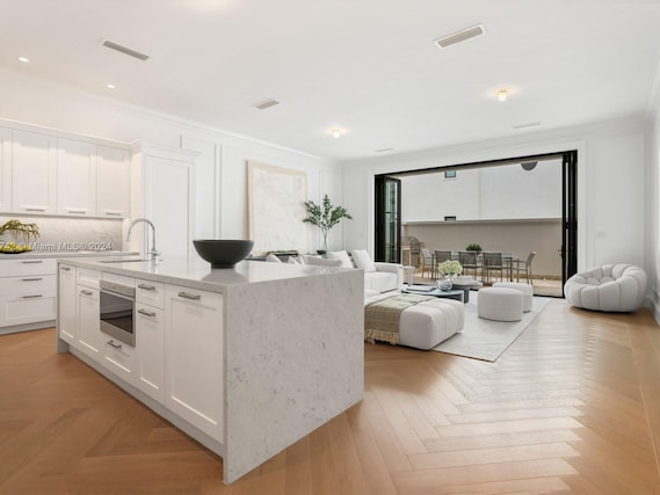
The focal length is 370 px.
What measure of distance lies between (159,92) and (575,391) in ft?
17.2

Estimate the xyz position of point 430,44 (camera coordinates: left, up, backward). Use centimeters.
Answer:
(-95, 190, -348)

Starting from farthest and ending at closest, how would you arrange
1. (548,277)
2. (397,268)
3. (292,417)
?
(548,277) → (397,268) → (292,417)

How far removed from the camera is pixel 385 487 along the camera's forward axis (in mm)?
1534

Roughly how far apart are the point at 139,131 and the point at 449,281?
4924 mm

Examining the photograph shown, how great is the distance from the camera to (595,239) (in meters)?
5.89

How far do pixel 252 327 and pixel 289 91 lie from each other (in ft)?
12.2

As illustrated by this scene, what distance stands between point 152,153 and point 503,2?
14.0 ft

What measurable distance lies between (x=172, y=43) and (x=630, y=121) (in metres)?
6.40

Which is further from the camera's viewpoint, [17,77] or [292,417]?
[17,77]

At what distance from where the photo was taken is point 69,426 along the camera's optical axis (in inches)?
80.3

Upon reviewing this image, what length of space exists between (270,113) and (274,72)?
52.4 inches

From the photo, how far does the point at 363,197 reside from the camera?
8625 mm

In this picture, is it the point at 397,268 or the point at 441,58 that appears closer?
the point at 441,58

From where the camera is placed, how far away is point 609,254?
580cm

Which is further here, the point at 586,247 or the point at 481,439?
the point at 586,247

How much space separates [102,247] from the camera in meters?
4.95

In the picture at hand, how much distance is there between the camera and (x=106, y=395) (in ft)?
7.92

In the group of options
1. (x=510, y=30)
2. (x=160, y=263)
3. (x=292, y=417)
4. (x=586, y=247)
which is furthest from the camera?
(x=586, y=247)

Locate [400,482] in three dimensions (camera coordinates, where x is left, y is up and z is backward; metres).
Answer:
(-0.30, -0.99, -1.56)

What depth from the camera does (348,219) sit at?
29.0 feet

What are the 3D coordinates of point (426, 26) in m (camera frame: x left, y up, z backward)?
(-0.83, 1.90, -3.19)

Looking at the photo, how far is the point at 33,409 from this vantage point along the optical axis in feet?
7.33
